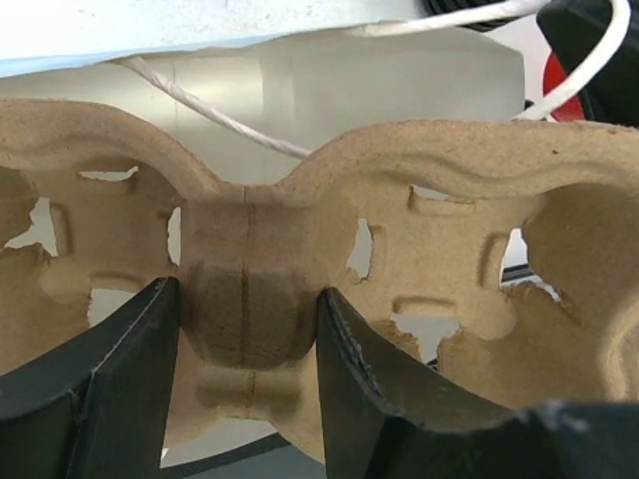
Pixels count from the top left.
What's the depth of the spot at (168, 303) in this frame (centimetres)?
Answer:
Maybe 12.4 cm.
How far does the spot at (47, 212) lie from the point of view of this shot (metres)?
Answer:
About 0.177 m.
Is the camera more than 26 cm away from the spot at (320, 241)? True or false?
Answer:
False.
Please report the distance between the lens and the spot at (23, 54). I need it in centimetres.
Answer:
It's about 35.7 cm away.
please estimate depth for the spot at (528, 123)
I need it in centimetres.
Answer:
12.2 cm.
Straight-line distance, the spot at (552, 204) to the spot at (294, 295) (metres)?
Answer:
About 0.078 m apart.
